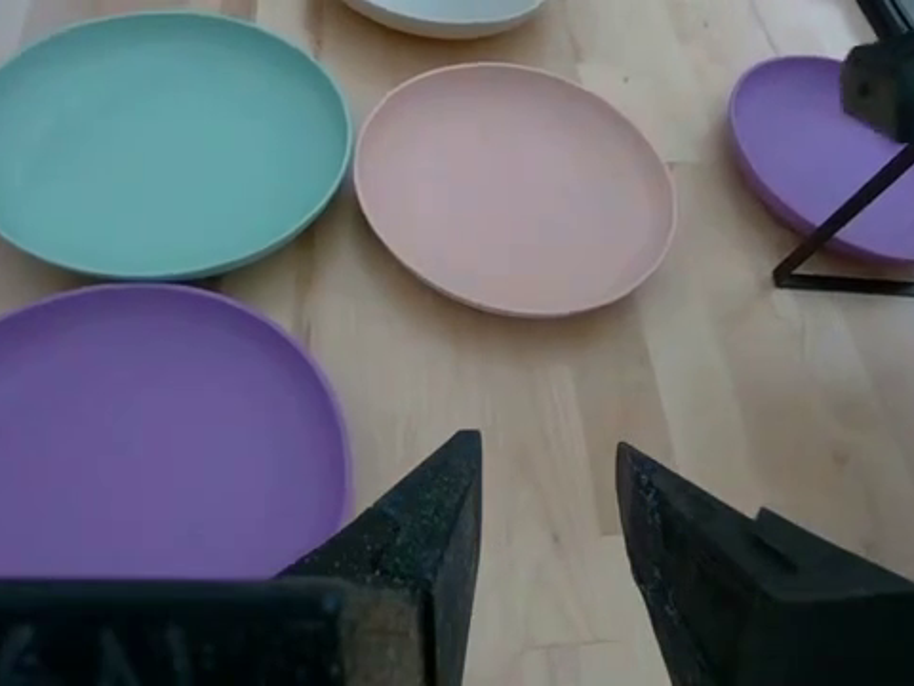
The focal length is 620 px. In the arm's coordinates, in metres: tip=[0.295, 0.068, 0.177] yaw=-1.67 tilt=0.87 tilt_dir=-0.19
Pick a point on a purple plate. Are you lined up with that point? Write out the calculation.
Purple plate: pixel (810, 153)
Going straight down, the gripper lands at: (457, 596)
Offset right in the image ~ 0.252 m
Offset up in the image ~ 0.308 m
Image right, in the arm's axes = (cos(yaw), sin(yaw)) = (cos(-1.67), sin(-1.67)) = (-0.099, -0.995)
Image up, in the arm's axes = (-sin(yaw), cos(yaw)) = (0.995, -0.099)
Move = offset right * image right + offset up * image up = 0.252 * (-0.099, -0.995) + 0.308 * (0.995, -0.099) = (0.282, -0.281) m
Goal = tip + move = (0.295, 0.068) + (0.282, -0.281) = (0.577, -0.213) m
Distance to move = sqrt(0.282**2 + (-0.281)**2) = 0.398 m
Lined up (within 0.02 m)? 0.398 >= 0.02, so no
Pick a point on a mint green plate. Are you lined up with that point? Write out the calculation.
Mint green plate: pixel (155, 141)
Going straight down, the gripper lands at: (457, 596)
Offset right in the image ~ -0.185 m
Offset up in the image ~ 0.243 m
Image right, in the arm's axes = (cos(yaw), sin(yaw)) = (cos(-1.67), sin(-1.67)) = (-0.099, -0.995)
Image up, in the arm's axes = (-sin(yaw), cos(yaw)) = (0.995, -0.099)
Move = offset right * image right + offset up * image up = -0.185 * (-0.099, -0.995) + 0.243 * (0.995, -0.099) = (0.260, 0.160) m
Goal = tip + move = (0.295, 0.068) + (0.260, 0.160) = (0.555, 0.228) m
Distance to move = sqrt(0.260**2 + 0.160**2) = 0.305 m
Lined up (within 0.02 m)? 0.305 >= 0.02, so no
